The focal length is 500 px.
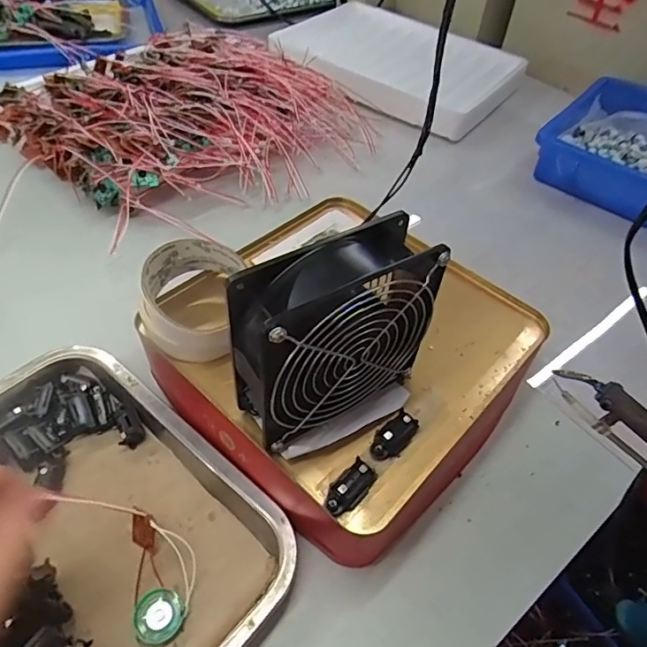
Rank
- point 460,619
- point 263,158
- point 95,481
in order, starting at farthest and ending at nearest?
1. point 263,158
2. point 95,481
3. point 460,619

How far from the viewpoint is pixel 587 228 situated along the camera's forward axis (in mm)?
607

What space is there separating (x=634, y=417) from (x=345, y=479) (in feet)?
0.517

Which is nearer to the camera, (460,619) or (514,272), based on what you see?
(460,619)

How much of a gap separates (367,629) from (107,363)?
0.878 ft

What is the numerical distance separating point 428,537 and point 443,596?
3.7cm

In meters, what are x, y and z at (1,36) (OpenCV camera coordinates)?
(-0.484, -0.431, 0.761)

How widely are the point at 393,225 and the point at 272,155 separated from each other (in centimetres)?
35.4

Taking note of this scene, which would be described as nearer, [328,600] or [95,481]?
[328,600]

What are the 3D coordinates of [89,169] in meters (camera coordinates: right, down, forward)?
(-0.243, -0.161, 0.526)

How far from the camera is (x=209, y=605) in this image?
0.310m

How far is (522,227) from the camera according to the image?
27.72 inches

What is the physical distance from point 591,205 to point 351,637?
0.555 m

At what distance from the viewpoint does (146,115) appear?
0.551 m

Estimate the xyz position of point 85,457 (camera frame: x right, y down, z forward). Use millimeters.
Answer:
(-170, 95, 360)

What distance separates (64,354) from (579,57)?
83.3 cm

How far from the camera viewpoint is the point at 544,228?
2.202ft

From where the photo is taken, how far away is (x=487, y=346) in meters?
0.377

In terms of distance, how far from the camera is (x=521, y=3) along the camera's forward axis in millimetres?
786

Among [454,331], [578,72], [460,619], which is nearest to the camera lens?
[460,619]

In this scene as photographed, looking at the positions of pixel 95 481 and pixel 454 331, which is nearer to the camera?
pixel 95 481

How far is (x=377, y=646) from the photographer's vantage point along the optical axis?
30.7cm

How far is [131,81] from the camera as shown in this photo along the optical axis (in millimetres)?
616
